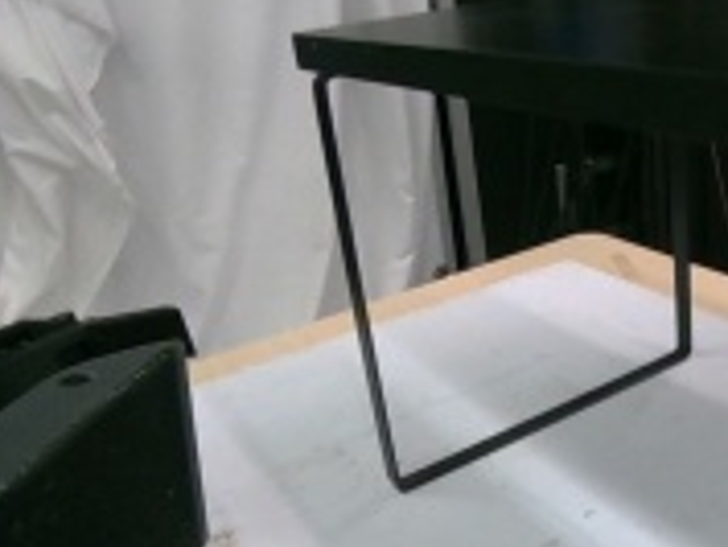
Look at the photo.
**Question:** Is pixel (598, 421) or is pixel (318, 18) the farther one from the camera? Reply in plain English.
**Answer:** Between pixel (598, 421) and pixel (318, 18), the one lying at greater depth is pixel (318, 18).

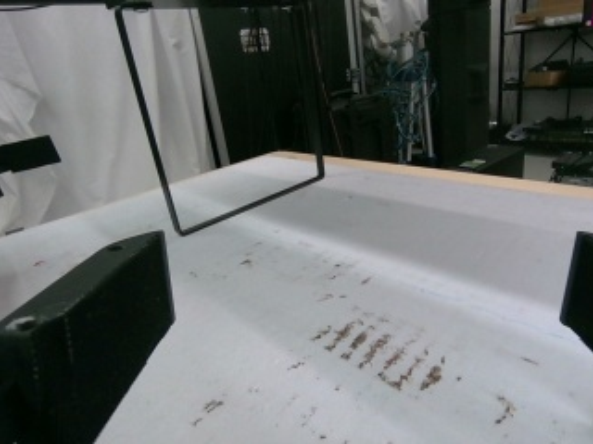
**Question:** Is pixel (232, 124) or is pixel (95, 76) the farther one from the camera? Reply in plain English.
**Answer:** Between pixel (232, 124) and pixel (95, 76), the one lying at greater depth is pixel (232, 124).

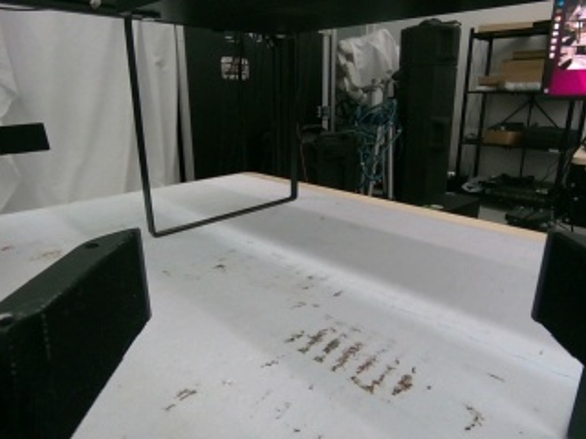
**Question:** Is pixel (480, 277) or is pixel (105, 202) the farther one from the camera? Reply in plain English.
**Answer:** Between pixel (480, 277) and pixel (105, 202), the one lying at greater depth is pixel (105, 202).

